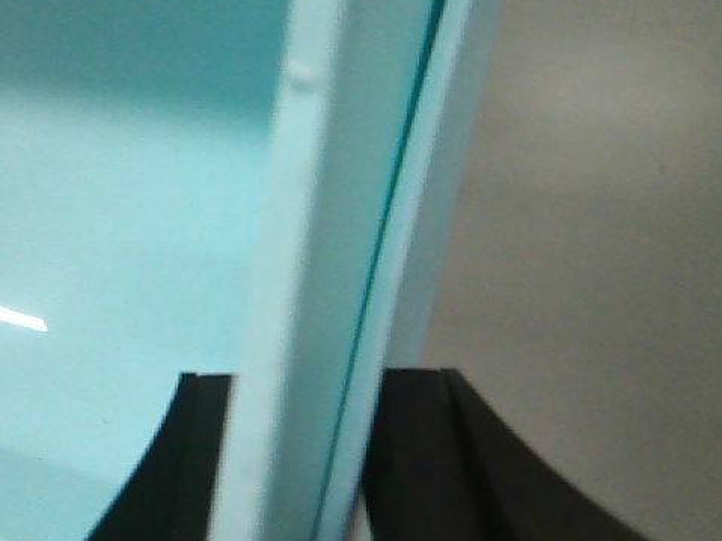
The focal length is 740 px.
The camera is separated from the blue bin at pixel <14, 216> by 207 millimeters.
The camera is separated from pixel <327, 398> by 92 millimeters.
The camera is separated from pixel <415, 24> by 107 millimeters.
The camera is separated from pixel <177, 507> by 80 millimeters.
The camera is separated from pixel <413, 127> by 117 millimeters.
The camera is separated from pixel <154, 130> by 204 millimeters.
